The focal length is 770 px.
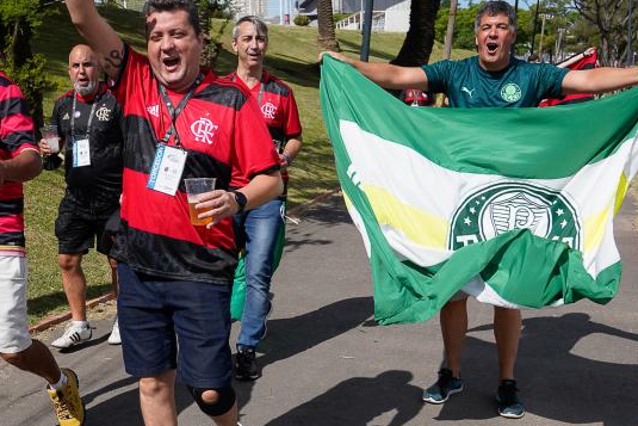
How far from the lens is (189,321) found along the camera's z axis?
120 inches

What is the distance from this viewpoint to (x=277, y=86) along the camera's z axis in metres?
5.38

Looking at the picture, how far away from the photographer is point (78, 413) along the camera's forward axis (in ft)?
12.9

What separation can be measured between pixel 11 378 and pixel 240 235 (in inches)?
92.2

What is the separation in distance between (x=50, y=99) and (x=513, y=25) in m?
12.0

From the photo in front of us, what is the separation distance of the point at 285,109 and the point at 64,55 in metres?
16.2

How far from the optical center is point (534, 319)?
20.2 feet

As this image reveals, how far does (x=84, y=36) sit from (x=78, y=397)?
2061mm

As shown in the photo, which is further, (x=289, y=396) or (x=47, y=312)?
(x=47, y=312)

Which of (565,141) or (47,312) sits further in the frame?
(47,312)

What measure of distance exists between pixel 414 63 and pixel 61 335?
1880cm

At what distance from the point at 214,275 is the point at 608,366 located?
126 inches

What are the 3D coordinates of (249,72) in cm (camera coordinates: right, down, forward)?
(-48, -98, 528)

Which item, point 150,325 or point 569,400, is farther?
point 569,400

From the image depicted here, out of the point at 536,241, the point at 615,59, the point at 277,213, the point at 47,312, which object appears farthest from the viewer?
the point at 615,59

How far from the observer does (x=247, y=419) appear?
4.23m

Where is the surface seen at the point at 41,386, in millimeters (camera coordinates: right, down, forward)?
(-1676, 1044, 4551)

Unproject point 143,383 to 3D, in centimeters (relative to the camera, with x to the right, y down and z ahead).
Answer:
(-72, 70, 314)

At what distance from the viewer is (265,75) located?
5419mm

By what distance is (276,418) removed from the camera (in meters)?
4.25

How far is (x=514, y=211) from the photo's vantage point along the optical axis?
4.15m

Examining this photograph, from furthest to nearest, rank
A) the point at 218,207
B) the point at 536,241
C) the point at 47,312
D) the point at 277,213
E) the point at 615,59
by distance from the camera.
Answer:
the point at 615,59, the point at 47,312, the point at 277,213, the point at 536,241, the point at 218,207

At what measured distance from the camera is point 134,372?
3.08 metres
